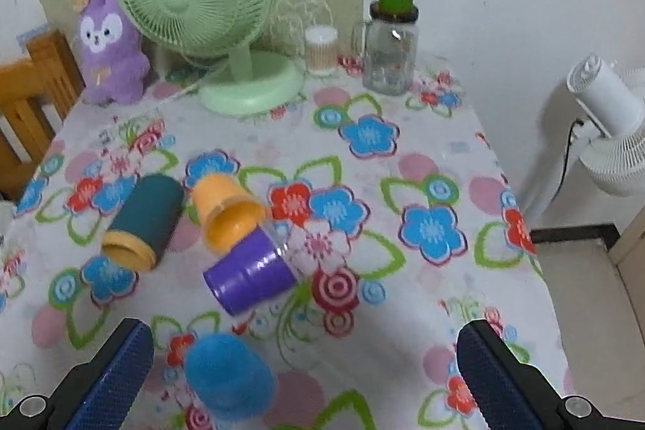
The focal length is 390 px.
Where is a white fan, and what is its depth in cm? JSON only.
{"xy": [633, 140], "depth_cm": 52.6}
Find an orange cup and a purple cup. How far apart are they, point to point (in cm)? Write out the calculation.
Orange cup: pixel (228, 211), depth ≈ 41.2 cm
Purple cup: pixel (252, 274), depth ≈ 34.4 cm
Offset across the image ≈ 6.6 cm
Depth offset = 41.2 - 34.4 = 6.8 cm
Total distance = √(offset across the image² + depth offset²) = √(6.6² + 6.8²) = 9.5 cm
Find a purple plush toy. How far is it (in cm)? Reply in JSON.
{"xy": [115, 65], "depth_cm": 56.7}
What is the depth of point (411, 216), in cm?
44.2
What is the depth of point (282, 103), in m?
0.587
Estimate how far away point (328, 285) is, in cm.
39.4
